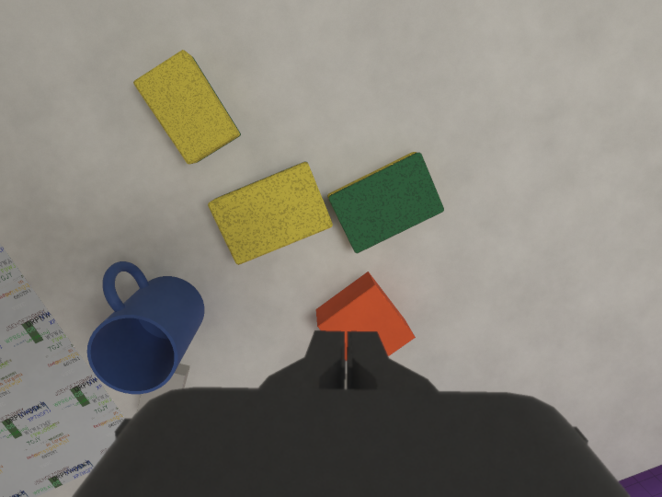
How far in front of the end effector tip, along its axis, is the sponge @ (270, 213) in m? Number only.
0.274
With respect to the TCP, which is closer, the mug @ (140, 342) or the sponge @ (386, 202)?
sponge
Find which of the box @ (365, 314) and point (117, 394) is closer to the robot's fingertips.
box @ (365, 314)
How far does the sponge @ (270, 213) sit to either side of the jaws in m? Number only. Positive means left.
0.070
